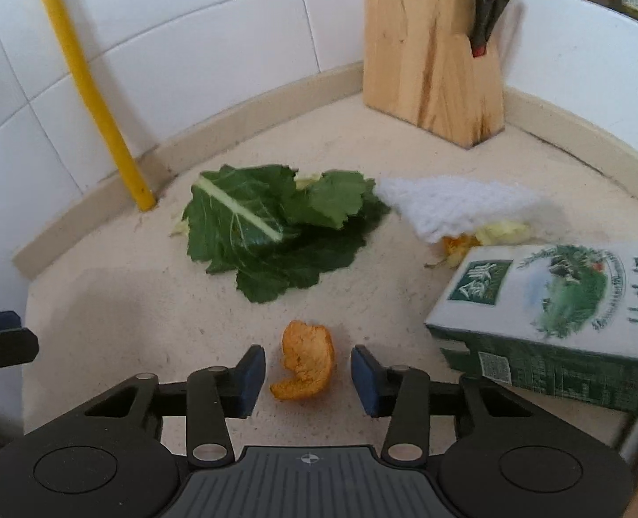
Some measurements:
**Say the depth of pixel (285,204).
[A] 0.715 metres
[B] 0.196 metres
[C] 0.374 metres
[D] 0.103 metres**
B

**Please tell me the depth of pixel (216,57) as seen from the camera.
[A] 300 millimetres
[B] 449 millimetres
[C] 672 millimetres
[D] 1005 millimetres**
A

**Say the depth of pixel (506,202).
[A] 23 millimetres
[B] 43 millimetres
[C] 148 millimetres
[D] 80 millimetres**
C

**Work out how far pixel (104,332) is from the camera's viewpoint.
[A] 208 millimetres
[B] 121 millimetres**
A

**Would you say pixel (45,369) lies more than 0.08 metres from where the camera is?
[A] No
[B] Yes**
B

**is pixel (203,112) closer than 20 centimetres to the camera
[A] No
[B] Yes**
A

